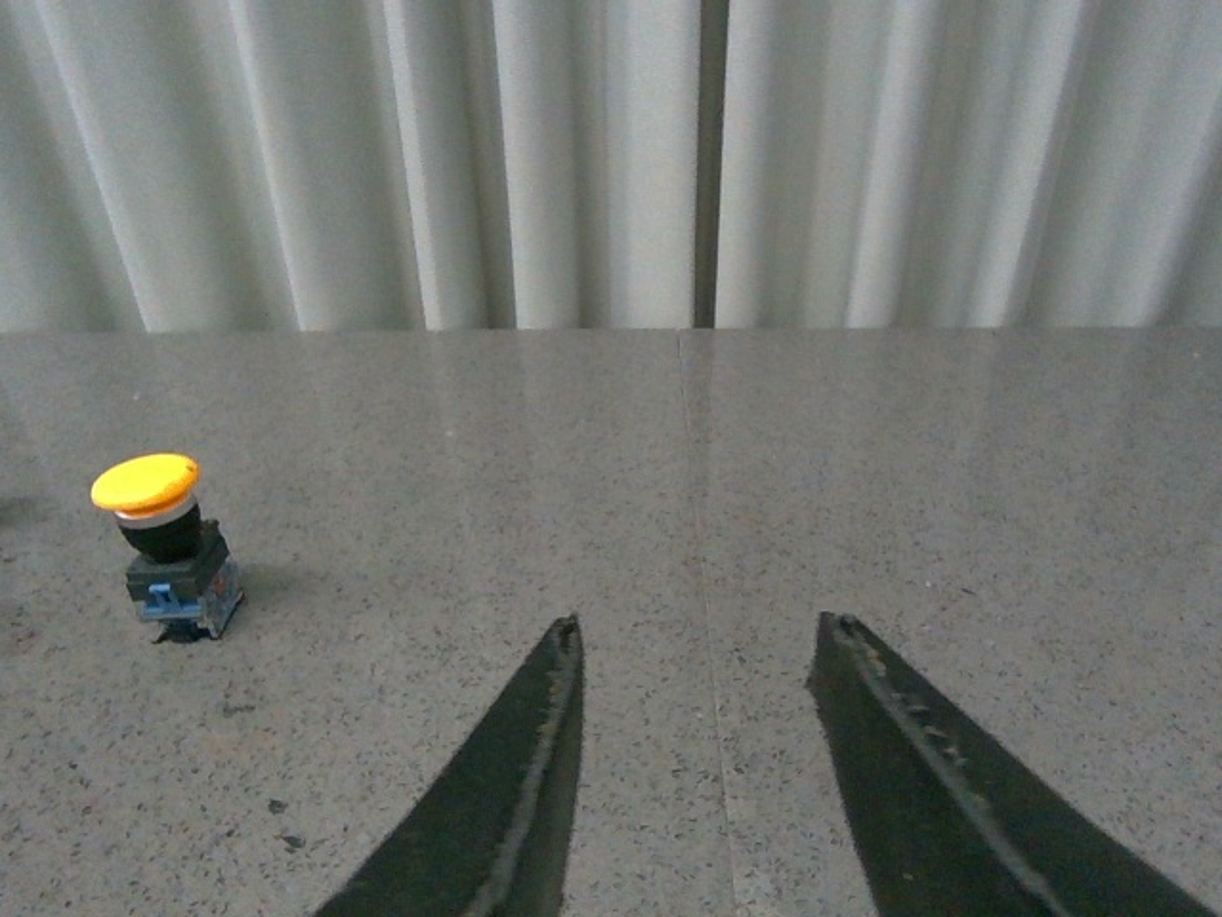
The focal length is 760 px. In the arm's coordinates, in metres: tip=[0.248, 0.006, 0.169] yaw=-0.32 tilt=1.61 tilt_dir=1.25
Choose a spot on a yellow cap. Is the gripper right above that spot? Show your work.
Yellow cap: pixel (146, 486)
Going straight down, the gripper lands: below the picture
Offset right in the picture ~ -0.194 m
Offset up in the picture ~ 0.180 m
Picture right, in the arm's axes = (cos(yaw), sin(yaw)) = (cos(-0.32), sin(-0.32)) = (0.949, -0.315)
Picture up, in the arm's axes = (-sin(yaw), cos(yaw)) = (0.315, 0.949)
Move = offset right * picture right + offset up * picture up = -0.194 * (0.949, -0.315) + 0.180 * (0.315, 0.949) = (-0.127, 0.232) m
New position = tip + move = (0.248, 0.006) + (-0.127, 0.232) = (0.121, 0.238) m
Length of the move = sqrt((-0.127)**2 + 0.232**2) = 0.264 m
Lined up (within 0.02 m)? 0.264 >= 0.02, so no
